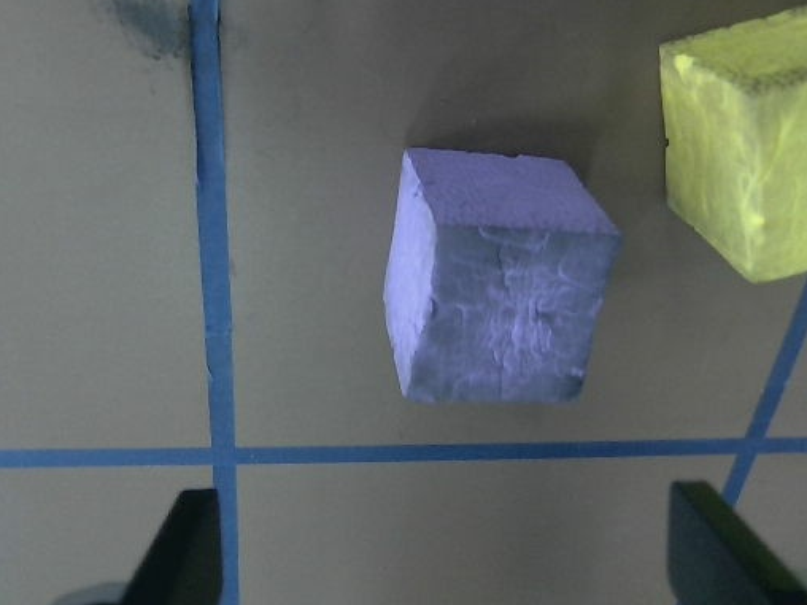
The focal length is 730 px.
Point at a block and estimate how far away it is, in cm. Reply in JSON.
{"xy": [505, 248], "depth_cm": 21.1}
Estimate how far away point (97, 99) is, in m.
0.24
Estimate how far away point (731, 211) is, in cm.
22.5
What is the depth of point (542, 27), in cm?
24.0
